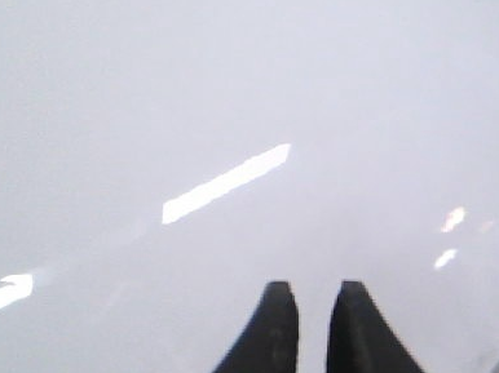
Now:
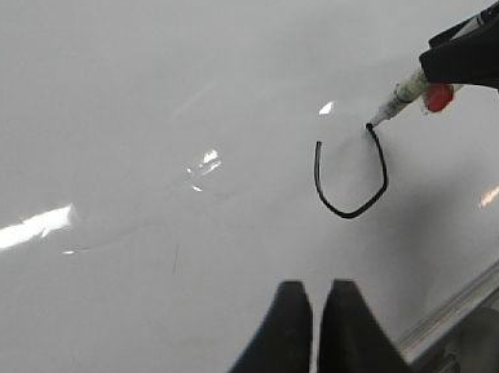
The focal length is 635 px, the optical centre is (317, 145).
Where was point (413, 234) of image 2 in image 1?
out of view
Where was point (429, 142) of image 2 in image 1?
[399, 274]
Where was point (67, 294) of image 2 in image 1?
out of view
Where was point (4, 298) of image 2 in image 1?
out of view
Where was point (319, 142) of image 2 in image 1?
hidden
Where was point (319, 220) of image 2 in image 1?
out of view
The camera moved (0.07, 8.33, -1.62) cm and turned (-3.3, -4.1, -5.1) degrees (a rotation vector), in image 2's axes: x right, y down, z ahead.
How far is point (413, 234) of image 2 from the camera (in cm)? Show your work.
In image 1: out of view, so can't triangulate
Depth by eye ≈ 49.1 cm
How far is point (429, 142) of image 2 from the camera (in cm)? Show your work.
In image 1: (399, 274)
Lens distortion: small
Corrected for the turn = (399, 274) rotated by (3.3, 4.1, 5.1) degrees = (434, 246)
Parallax in y = 246 - 142 = 104 px
Pixels from centre = 246 - 145 = 101 px
Depth = (focal length · move down - pixels from centre · move ahead) / parallax = (635 · 8.33 - 101 · (-1.62)) / 104 = (5289.55 - (-163.62)) / 104 = 5453.17 / 104 = 52.4 cm
